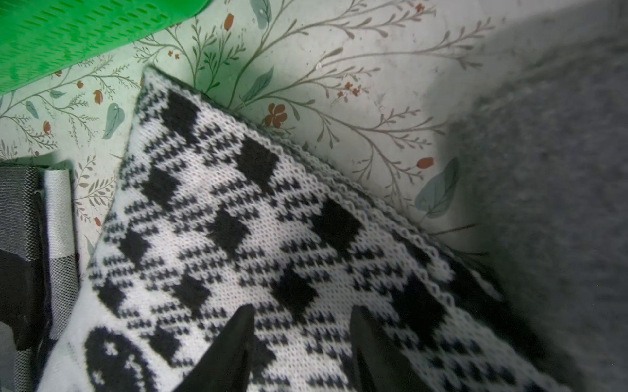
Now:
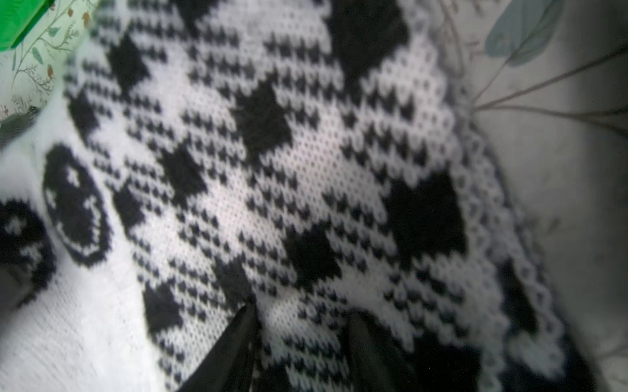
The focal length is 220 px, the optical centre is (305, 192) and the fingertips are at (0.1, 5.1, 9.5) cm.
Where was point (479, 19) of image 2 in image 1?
[411, 186]
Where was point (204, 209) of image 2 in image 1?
[213, 308]
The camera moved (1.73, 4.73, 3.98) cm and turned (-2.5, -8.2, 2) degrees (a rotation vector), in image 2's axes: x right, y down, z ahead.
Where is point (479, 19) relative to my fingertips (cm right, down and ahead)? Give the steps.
In image 1: (411, 186)
Lens distortion: small
Without the rotation = (411, 186) rotated by (2.5, 8.2, -2) degrees = (453, 171)
Parallax in y = 171 - 19 = 152 px
Pixels from centre = 171 - 192 = -21 px
Depth = (focal length × move down - pixels from centre × move ahead) / parallax = (220 × 4.73 - (-21) × 3.98) / 152 = (1040.6 - (-83.58)) / 152 = 1124.18 / 152 = 7.4 cm
Right of the camera ≈ 5.8 cm
Down from the camera ≈ -5.4 cm
Offset = (right, down, depth) - fingertips = (5.8, -5.4, 7.4) - (0.1, 5.1, 9.5) = (5.7, -10.5, -2.1) cm
If I closed now, would that point be between the fingertips? no
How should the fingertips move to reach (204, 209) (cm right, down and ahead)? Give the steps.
In image 1: (213, 308)
Lens distortion: small, but non-square pixels can throw off triangulation
Depth by eye ≈ 9.3 cm
Right of the camera = (x - centre x) × depth / focal length = (204 - 305) × 9.3 / 220 = -4.3 cm
Down from the camera = (y - centre y) × depth / focal length = (209 - 192) × 9.3 / 220 = 0.7 cm
Offset = (right, down, depth) - fingertips = (-4.3, 0.7, 9.3) - (0.1, 5.1, 9.5) = (-4.4, -4.4, -0.2) cm
If I closed now, would that point be between the fingertips? no
